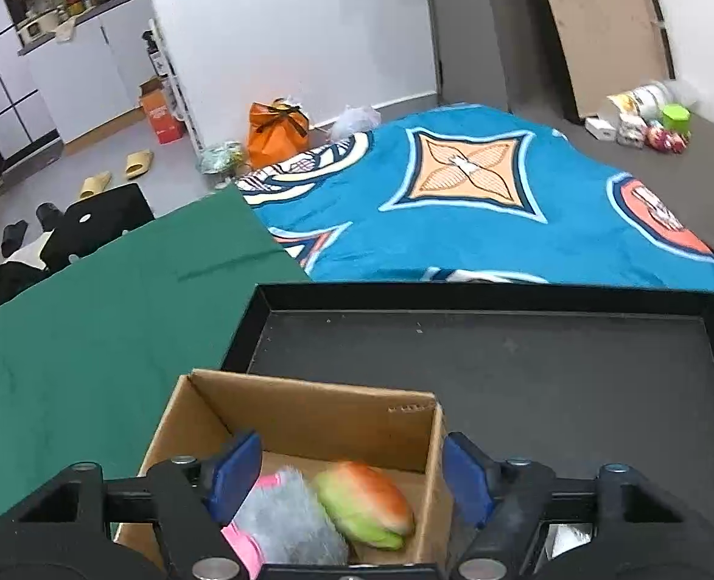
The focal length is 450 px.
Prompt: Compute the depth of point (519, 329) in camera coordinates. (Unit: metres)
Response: About 0.338 metres.

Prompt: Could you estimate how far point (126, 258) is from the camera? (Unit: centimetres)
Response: About 52.6 centimetres.

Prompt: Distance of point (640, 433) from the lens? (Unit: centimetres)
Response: About 26.1 centimetres.

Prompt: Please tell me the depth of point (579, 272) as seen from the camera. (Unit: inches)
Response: About 14.9 inches.

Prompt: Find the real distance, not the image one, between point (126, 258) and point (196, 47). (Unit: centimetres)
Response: About 98.8 centimetres.

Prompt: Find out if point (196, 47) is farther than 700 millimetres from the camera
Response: Yep.

